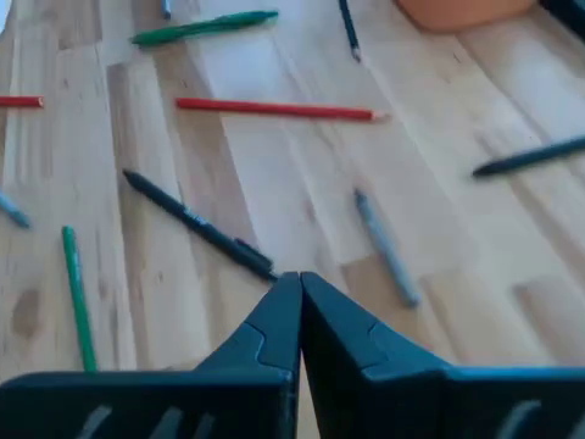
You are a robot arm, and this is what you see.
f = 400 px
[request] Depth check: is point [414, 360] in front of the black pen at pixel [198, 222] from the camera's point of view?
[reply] yep
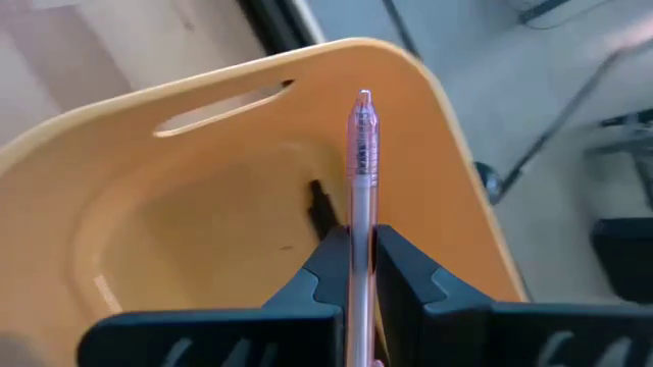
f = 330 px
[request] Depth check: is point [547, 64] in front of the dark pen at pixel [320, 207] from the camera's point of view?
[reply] nope
